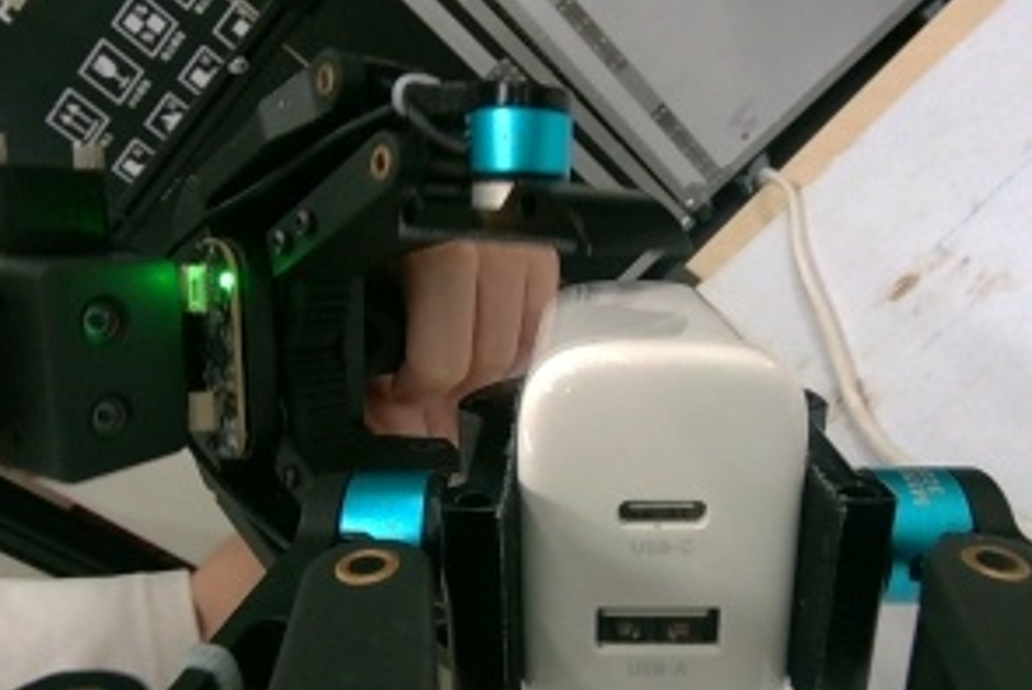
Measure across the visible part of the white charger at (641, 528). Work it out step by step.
Physical size ≈ 3.1 cm
Endpoints: (522, 528), (795, 528)
Size in pixels = 795 - 522 = 273 px
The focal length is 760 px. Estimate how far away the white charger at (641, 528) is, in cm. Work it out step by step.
Depth = focal length * physical size / size in pixels = 760 * 3.1 / 273 = 8.6 cm
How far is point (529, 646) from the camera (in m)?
0.090
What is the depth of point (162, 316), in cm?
16.1
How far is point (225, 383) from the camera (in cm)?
16.1
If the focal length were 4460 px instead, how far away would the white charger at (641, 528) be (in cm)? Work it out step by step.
Depth = focal length * physical size / size in pixels = 4460 * 3.1 / 273 = 50.6 cm
